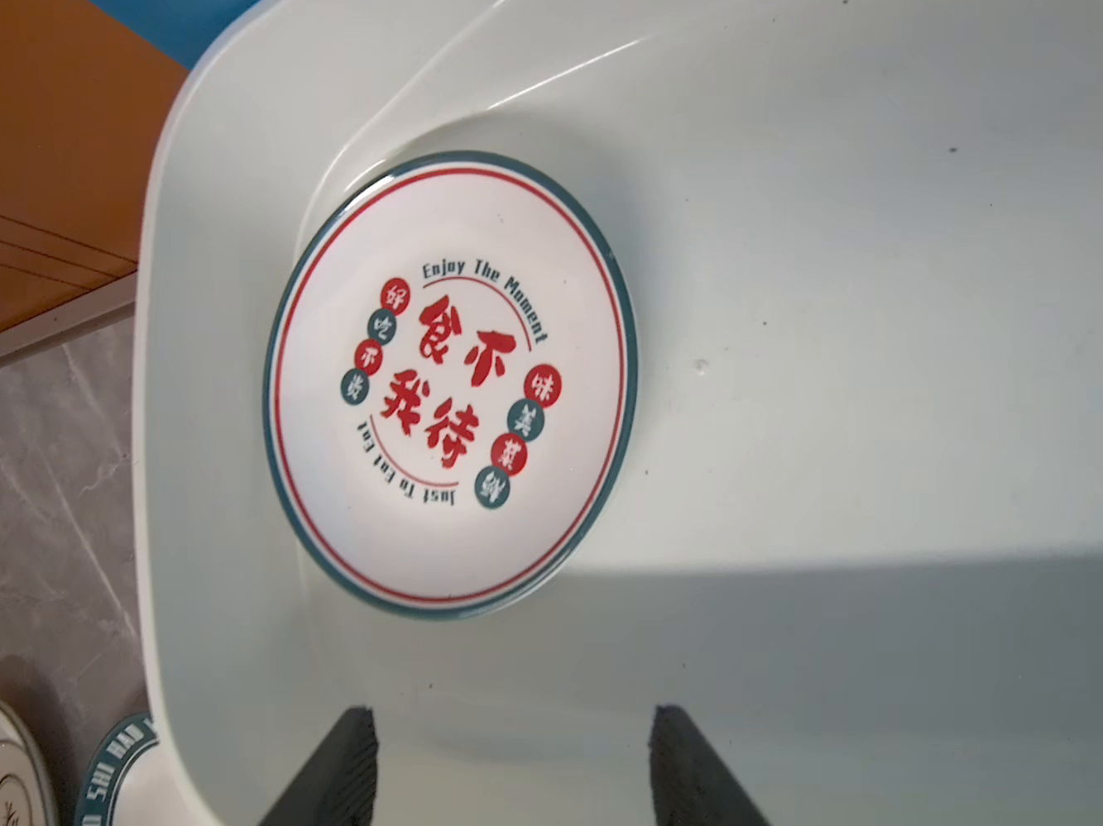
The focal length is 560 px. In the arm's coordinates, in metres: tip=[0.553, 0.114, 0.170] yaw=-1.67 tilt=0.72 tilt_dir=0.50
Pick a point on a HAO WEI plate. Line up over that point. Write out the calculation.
HAO WEI plate: at (450, 359)
Where the gripper would land: (667, 585)
Offset right in the image ≈ -0.096 m
Offset up in the image ≈ 0.094 m
Image right, in the arm's axes = (cos(yaw), sin(yaw)) = (cos(-1.67), sin(-1.67)) = (-0.099, -0.995)
Image up, in the arm's axes = (-sin(yaw), cos(yaw)) = (0.995, -0.099)
Move = offset right · image right + offset up · image up = -0.096 · (-0.099, -0.995) + 0.094 · (0.995, -0.099) = (0.103, 0.086) m
New position = tip + move = (0.553, 0.114) + (0.103, 0.086) = (0.656, 0.200) m
Distance to move = √(0.103² + 0.086²) = 0.134 m
Lined up already (within 0.02 m)? 0.134 ≥ 0.02, so no
